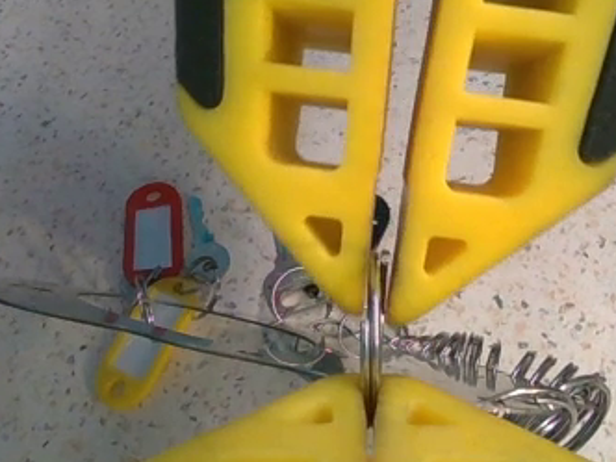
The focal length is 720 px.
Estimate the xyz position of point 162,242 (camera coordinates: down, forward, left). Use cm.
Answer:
(0.4, 28.0, 5.5)

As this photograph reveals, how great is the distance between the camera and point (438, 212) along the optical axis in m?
0.09

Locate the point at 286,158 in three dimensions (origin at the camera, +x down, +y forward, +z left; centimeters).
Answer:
(-1.0, 9.5, 0.3)

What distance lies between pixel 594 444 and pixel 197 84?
0.19m

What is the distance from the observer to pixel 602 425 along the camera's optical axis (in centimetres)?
22.9

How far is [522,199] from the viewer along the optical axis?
8.9 centimetres

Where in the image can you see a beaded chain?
(511, 372)

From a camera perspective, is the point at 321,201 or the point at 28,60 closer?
the point at 321,201

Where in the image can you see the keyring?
(373,334)

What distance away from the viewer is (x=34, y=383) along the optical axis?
263 mm

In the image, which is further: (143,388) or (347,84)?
(143,388)

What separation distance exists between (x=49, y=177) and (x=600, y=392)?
23.0 centimetres

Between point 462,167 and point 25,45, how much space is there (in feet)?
0.73

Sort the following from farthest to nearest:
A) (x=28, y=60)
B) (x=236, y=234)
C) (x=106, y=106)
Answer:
(x=28, y=60) → (x=106, y=106) → (x=236, y=234)

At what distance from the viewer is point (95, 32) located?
357 millimetres

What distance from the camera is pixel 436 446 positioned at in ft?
0.25

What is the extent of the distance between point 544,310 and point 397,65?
13.1 centimetres

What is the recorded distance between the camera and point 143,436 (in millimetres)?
248

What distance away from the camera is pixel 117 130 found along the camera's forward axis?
0.32 meters

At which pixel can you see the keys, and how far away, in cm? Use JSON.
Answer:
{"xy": [153, 232], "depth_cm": 28.3}
